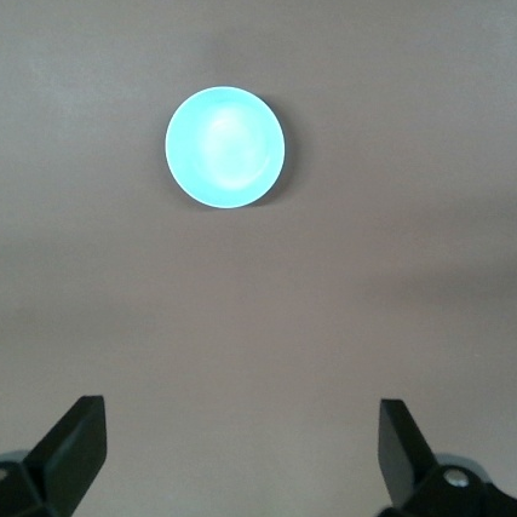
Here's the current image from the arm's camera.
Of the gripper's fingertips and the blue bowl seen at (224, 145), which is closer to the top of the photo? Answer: The blue bowl seen at (224, 145).
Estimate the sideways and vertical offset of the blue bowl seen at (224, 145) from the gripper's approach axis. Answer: 44 mm left; 120 mm up.
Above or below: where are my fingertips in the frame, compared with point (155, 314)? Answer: Below.
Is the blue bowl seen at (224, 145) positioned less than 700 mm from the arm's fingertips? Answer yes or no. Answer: Yes.
